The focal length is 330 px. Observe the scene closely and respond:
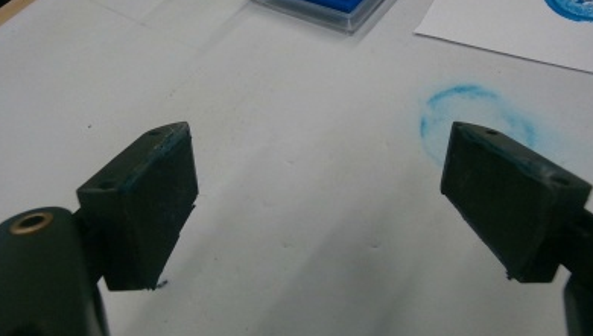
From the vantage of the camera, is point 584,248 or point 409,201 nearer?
point 584,248

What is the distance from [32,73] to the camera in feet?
0.819

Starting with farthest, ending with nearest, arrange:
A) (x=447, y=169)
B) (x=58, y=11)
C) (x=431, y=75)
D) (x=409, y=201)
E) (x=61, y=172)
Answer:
1. (x=58, y=11)
2. (x=61, y=172)
3. (x=431, y=75)
4. (x=409, y=201)
5. (x=447, y=169)

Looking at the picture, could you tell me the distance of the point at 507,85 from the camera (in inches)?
5.91

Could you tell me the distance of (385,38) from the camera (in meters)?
0.182

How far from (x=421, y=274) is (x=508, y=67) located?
10.9cm

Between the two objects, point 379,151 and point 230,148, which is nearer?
point 379,151

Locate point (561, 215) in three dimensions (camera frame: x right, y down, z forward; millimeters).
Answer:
(53, 10, 65)

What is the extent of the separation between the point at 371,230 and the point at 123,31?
0.237 meters

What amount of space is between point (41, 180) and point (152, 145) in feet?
0.500

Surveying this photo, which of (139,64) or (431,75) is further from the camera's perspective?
(139,64)

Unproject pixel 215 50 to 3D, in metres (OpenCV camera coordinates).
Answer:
(-0.052, -0.076, 0.213)

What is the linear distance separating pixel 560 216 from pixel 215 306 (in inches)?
4.65

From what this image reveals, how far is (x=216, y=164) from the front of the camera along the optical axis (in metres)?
0.167

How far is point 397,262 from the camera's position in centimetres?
12.5

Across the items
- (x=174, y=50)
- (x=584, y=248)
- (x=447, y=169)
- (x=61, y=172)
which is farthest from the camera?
(x=174, y=50)

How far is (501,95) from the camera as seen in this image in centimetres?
14.8

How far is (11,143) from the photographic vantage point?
214 mm

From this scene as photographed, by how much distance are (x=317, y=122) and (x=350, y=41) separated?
58 mm

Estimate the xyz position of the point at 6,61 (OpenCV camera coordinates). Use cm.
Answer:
(-23.4, -8.6, 26.8)

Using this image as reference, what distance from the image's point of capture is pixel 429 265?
0.121 m

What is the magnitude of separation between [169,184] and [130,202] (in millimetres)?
18

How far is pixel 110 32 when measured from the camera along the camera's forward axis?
254 millimetres
